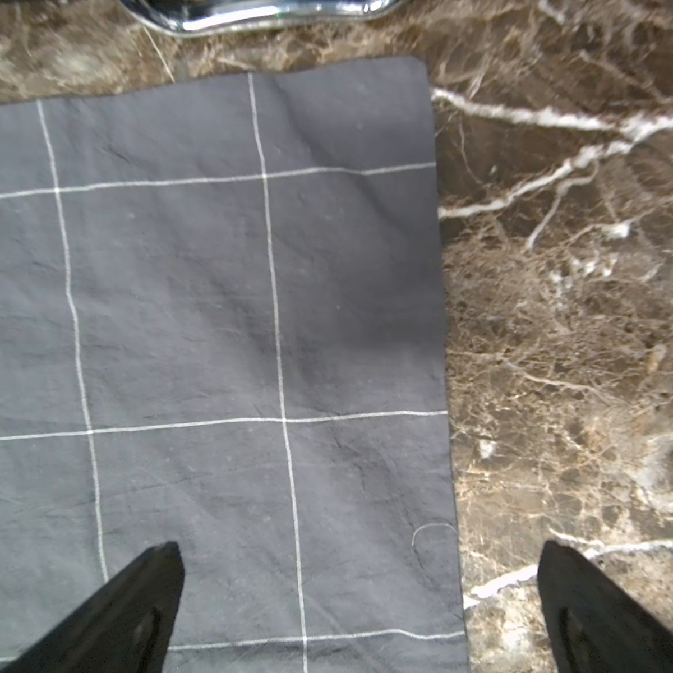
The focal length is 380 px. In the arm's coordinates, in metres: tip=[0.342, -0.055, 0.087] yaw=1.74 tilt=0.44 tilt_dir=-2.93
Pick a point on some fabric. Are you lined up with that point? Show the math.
Fabric: at (133, 312)
Spot straight below the gripper: (360, 456)
Gap right in the picture ~ -0.103 m
Gap up in the picture ~ 0.062 m
Picture right, in the arm's axes = (cos(yaw), sin(yaw)) = (cos(1.74), sin(1.74)) = (-0.168, 0.986)
Picture up, in the arm's axes = (-sin(yaw), cos(yaw)) = (-0.986, -0.168)
Move = gap right * picture right + gap up * picture up = -0.103 * (-0.168, 0.986) + 0.062 * (-0.986, -0.168) = (-0.044, -0.112) m
Goal = tip + move = (0.342, -0.055) + (-0.044, -0.112) = (0.298, -0.167) m
Distance to move = sqrt((-0.044)**2 + (-0.112)**2) = 0.120 m
Lined up (within 0.02 m)? 0.120 >= 0.02, so no
